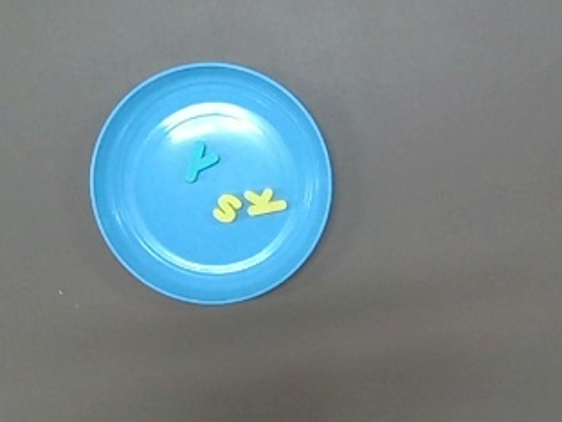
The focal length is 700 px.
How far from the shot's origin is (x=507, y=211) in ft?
1.949

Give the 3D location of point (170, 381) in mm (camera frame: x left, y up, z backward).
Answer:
(97, -150, -613)

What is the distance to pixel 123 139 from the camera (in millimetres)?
580

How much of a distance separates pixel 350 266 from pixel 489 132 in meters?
0.164

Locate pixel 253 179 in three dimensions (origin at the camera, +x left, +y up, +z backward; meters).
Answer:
(0.023, 0.026, -0.589)

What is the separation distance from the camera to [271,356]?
609 mm

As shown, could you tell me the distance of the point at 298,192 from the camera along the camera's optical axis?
587 millimetres

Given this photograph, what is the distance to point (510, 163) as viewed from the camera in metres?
0.590

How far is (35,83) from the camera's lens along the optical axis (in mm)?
592

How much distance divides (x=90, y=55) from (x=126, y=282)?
0.636 feet

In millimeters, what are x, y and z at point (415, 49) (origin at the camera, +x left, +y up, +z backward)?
(-113, 135, -584)

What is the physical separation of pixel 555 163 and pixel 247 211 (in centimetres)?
26.6

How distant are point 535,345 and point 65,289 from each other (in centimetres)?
41.3

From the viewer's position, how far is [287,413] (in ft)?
2.013

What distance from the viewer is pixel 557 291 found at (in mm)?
599

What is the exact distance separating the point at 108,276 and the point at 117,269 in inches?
0.40

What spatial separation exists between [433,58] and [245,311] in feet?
0.877

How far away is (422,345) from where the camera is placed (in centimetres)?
60.6
